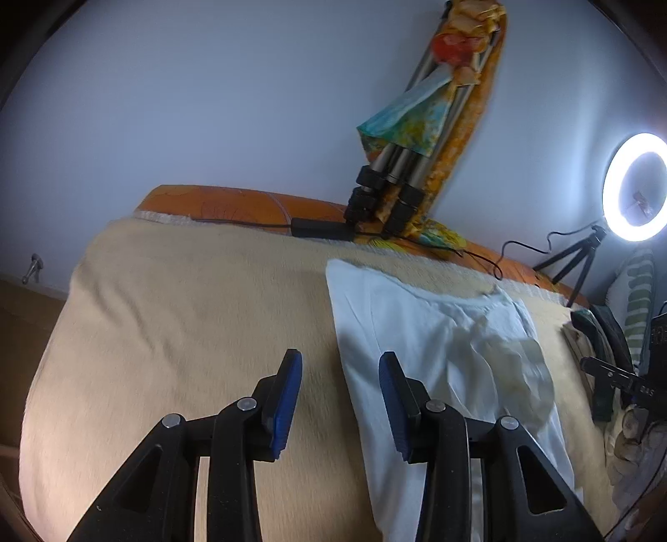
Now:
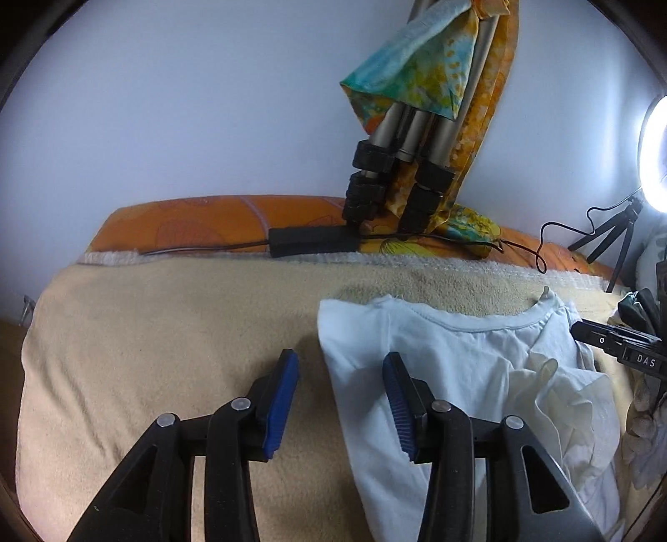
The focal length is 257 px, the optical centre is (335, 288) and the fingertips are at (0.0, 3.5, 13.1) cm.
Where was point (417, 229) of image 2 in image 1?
[396, 232]
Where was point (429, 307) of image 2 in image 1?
[398, 280]
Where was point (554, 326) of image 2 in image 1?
[498, 311]
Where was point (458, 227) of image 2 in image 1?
[428, 235]
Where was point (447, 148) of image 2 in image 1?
[423, 176]
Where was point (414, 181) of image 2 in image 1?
[397, 198]
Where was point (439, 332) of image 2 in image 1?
[404, 294]
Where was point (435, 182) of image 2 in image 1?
[412, 199]
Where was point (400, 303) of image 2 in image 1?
[378, 272]
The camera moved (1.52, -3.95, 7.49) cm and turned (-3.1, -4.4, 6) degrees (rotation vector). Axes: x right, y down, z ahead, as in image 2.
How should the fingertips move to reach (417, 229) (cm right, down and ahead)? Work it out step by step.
In image 1: (396, 232)
Lens distortion: small
Corrected for the turn = (396, 232) rotated by (3.1, 4.4, -6) degrees = (411, 209)
Disparity in y = 209 - 229 = -20 px
Pixels from centre = 209 - 288 = -79 px
Depth = (focal length * move down - pixels from centre * move ahead) / disparity = (257 * (-3.95) - (-79) * 7.49) / (-20) = (-1015.15 - (-591.71)) / (-20) = -423.44 / (-20) = 21.2 cm
Right of the camera ~ 7.1 cm
Down from the camera ~ -5.2 cm
Offset = (right, down, depth) - fingertips = (7.1, -5.2, 21.2) - (0.0, 3.5, 13.1) = (7.1, -8.7, 8.1) cm
Between the fingers? no
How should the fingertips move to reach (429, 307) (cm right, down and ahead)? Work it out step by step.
In image 1: (398, 280)
Lens distortion: small
Corrected for the turn = (398, 280) rotated by (3.1, 4.4, -6) degrees = (418, 258)
Disparity in y = 258 - 307 = -49 px
Pixels from centre = 258 - 288 = -30 px
Depth = (focal length * move down - pixels from centre * move ahead) / disparity = (257 * (-3.95) - (-30) * 7.49) / (-49) = (-1015.15 - (-224.7)) / (-49) = -790.45 / (-49) = 16.1 cm
Right of the camera ~ 6.2 cm
Down from the camera ~ 1.3 cm
Offset = (right, down, depth) - fingertips = (6.2, 1.3, 16.1) - (0.0, 3.5, 13.1) = (6.2, -2.2, 3.0) cm
Between the fingers? no
